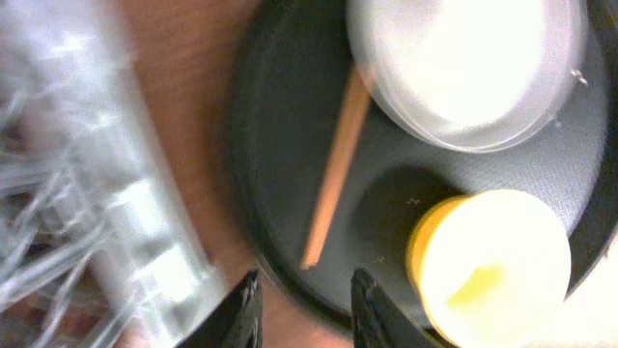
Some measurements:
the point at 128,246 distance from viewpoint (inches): 6.5
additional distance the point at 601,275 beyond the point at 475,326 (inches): 2.9
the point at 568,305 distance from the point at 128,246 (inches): 15.1
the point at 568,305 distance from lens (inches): 11.9
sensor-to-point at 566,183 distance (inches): 11.2
